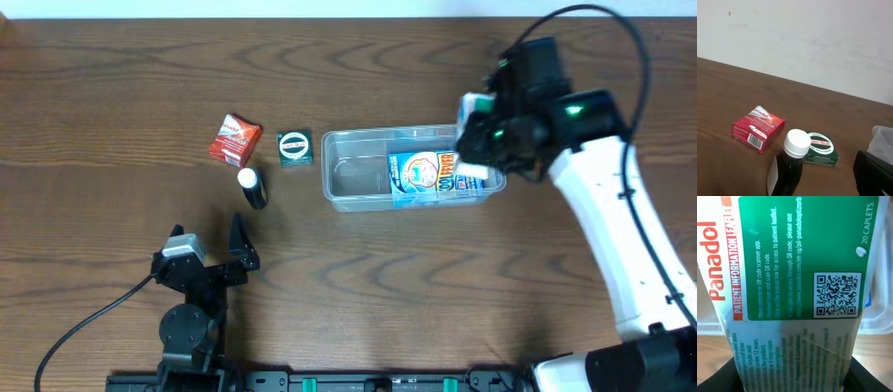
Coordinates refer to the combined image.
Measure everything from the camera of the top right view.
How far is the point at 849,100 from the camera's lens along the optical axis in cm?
62.1

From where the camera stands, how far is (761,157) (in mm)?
309

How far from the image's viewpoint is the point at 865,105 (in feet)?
2.041

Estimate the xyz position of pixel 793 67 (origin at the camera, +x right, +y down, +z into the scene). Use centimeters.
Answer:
(-0.7, -10.2, 60.6)

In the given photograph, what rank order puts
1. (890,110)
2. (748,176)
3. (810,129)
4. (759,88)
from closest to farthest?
(748,176), (810,129), (759,88), (890,110)

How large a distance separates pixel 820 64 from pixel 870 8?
20.0cm

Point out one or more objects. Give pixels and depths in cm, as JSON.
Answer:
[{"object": "pale wall", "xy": [808, 38], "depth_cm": 55.9}, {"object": "red box", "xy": [758, 126], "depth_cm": 31.6}, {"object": "bottle", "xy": [789, 164], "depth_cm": 21.1}]

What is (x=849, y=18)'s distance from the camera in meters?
0.533

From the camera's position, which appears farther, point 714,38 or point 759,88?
point 714,38

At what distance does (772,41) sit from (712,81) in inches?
9.00

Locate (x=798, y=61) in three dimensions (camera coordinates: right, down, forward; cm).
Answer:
(0.8, -12.2, 59.5)

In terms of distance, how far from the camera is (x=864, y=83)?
636mm

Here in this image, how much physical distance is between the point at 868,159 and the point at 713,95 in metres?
0.406

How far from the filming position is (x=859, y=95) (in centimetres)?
65.9

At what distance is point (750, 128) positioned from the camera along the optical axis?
0.308 metres

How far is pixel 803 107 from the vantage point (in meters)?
0.500

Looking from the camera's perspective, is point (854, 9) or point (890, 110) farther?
point (890, 110)

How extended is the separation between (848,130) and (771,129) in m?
0.225
